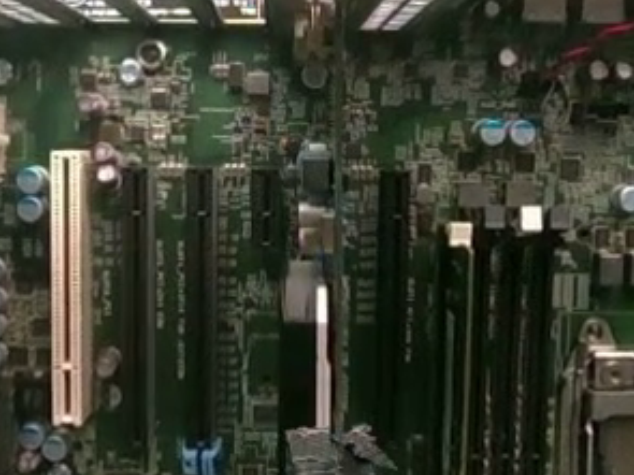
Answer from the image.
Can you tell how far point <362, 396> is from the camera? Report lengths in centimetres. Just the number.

27.9

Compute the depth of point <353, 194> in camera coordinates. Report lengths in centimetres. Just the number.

27.3

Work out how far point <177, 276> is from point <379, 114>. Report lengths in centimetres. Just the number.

8.3

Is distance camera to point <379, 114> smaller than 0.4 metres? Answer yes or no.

Yes.

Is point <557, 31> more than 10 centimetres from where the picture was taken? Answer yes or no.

Yes.

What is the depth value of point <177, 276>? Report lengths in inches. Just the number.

10.8

